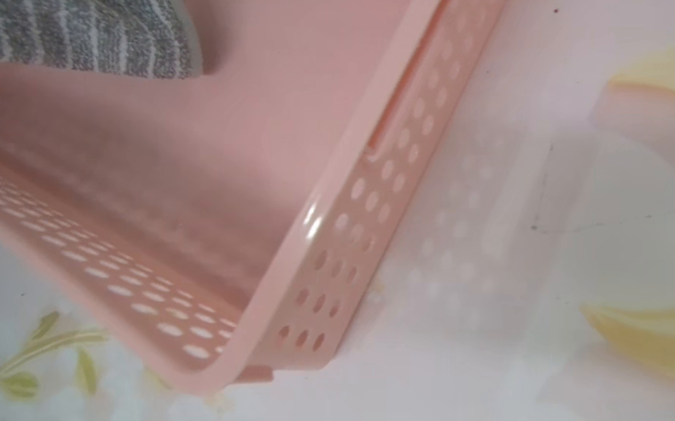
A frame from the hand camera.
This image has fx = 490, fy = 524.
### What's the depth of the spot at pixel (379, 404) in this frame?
approximately 9.0in

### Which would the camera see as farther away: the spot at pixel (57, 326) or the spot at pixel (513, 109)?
the spot at pixel (57, 326)

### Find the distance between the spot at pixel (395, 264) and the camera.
approximately 9.7in

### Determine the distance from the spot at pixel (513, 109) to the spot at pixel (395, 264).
approximately 3.8in

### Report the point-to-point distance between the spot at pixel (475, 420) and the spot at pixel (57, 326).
approximately 9.8in

